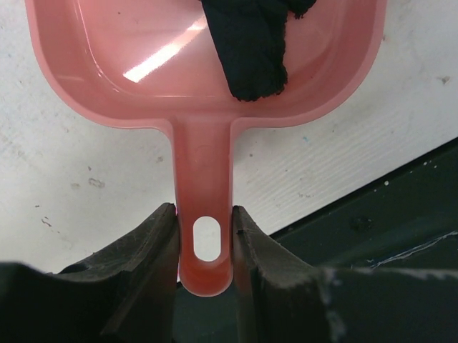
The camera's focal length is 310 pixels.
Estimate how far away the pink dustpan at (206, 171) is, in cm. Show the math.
Physical size ≈ 12.5 cm
Edges: (206, 21), (206, 295)
Apparent size = 295 − 21 = 274 px
Depth = focal length × physical size / apparent size = 310 × 12.5 / 274 = 14.1 cm
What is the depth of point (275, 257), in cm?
8.3
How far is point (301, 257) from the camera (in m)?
0.237
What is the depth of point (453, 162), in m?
0.188
